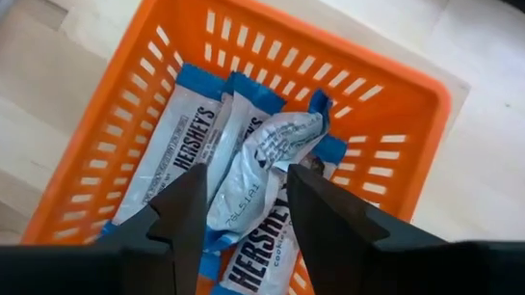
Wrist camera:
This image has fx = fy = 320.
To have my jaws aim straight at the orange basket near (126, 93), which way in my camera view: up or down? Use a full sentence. As shown by the wrist cam, the gripper reaches the orange basket near (126, 93) in aim by moving up.
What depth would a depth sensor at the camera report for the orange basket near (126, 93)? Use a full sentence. The camera's distance to the orange basket near (126, 93) comes out to 0.118 m.
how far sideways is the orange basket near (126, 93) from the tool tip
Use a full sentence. Measured left/right from the fingertips, the orange basket near (126, 93) sits 0.048 m left.
